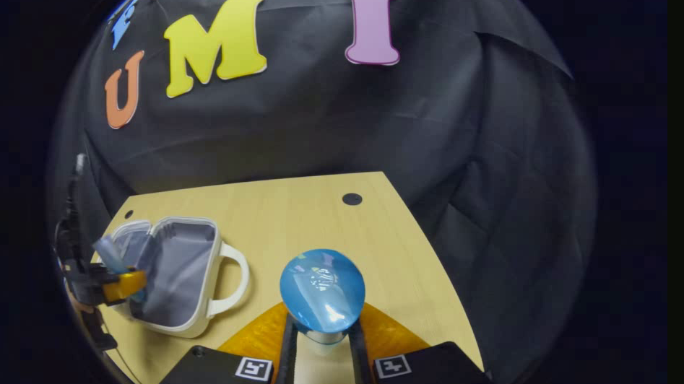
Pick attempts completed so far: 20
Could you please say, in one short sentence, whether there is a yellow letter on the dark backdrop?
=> Yes, there is a yellow letter on the dark backdrop.
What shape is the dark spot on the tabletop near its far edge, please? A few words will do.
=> Round, like an oval
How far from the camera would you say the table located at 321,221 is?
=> 23.2 in
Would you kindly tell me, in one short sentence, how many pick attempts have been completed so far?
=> So far, 20 pick attempts have been completed.
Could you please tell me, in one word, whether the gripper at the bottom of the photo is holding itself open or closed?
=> Open
